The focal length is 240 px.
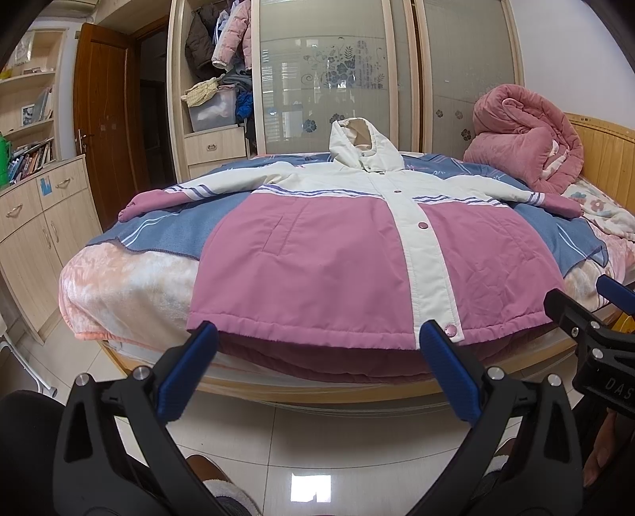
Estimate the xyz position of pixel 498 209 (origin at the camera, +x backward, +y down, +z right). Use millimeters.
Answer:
(-373, -83, 350)

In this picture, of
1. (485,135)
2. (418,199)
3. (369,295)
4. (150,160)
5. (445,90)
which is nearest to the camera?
(369,295)

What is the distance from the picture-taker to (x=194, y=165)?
1403mm

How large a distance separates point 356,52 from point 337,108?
37.9 cm

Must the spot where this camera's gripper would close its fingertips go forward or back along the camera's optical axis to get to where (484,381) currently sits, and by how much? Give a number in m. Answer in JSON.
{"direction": "back", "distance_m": 0.070}

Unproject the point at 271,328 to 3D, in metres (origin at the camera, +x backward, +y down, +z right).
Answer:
(-0.219, 0.072, -0.043)

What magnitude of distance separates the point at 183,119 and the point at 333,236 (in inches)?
61.56

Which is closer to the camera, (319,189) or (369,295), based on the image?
(369,295)

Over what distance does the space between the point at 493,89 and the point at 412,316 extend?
122.0 cm

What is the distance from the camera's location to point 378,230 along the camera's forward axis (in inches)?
12.61

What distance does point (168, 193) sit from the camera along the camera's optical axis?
496mm

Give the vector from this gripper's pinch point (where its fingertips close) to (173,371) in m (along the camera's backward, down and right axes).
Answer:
(0.062, 0.008, -0.051)

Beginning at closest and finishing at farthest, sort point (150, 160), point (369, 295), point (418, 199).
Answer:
point (369, 295), point (418, 199), point (150, 160)

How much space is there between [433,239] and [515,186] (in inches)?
26.31

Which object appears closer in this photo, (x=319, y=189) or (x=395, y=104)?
(x=319, y=189)

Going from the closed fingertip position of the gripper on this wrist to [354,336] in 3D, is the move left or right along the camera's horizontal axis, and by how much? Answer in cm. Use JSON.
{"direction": "right", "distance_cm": 3.6}

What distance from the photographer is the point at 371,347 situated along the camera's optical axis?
0.22m

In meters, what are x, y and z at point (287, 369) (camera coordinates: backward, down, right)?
(-0.269, 0.141, -0.036)

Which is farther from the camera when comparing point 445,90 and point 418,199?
point 445,90

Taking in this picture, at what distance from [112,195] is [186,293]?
1.97 meters

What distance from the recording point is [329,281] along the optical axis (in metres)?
0.26

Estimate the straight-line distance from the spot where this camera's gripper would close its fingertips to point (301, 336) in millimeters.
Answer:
100

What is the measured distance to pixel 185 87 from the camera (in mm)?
1181

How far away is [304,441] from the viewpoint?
1.691 ft

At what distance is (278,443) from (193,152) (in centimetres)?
161.7

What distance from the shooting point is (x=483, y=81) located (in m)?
1.01

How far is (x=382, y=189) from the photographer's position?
0.48 meters
